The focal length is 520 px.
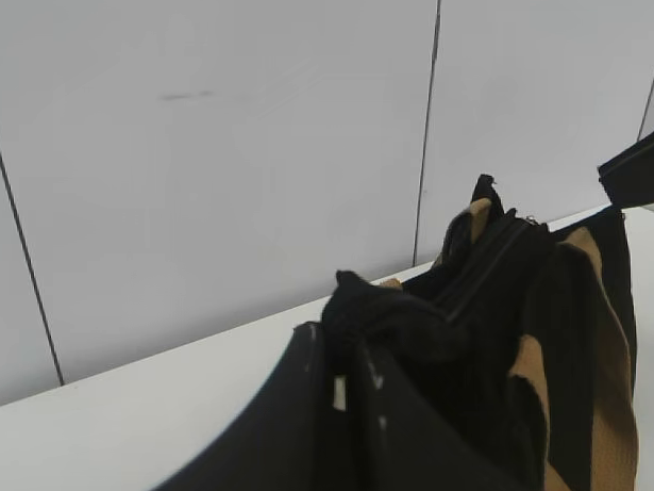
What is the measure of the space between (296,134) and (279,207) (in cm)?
7.2

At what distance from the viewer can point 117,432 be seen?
1.344 feet

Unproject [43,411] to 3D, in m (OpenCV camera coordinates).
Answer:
(-0.229, 0.134, 0.430)

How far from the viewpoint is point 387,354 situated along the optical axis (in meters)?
0.105

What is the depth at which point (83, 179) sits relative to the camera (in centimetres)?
40.0

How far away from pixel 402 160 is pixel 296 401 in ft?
1.626

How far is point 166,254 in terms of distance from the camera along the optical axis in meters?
0.465

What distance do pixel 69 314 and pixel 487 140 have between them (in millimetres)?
475

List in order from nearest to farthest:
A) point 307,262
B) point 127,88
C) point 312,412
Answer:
point 312,412 → point 127,88 → point 307,262

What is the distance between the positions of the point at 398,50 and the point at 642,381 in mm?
362

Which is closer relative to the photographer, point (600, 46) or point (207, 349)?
point (207, 349)

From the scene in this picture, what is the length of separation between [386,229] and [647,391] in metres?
0.285

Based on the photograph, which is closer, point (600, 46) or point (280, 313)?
point (280, 313)

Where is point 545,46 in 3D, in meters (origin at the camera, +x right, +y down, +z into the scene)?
(0.246, -0.225, 0.590)

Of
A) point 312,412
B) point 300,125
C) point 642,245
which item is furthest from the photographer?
point 642,245

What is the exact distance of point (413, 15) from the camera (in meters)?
0.483

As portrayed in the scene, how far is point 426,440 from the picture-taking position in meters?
0.076

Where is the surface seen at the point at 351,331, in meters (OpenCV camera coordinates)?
(0.005, 0.018, 0.113)

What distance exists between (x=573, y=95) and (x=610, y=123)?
4.22 inches

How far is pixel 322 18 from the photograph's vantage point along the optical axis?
440 mm

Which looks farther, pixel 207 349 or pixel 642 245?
pixel 642 245

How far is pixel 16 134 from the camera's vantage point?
0.364m

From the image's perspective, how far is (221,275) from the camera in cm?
50.7
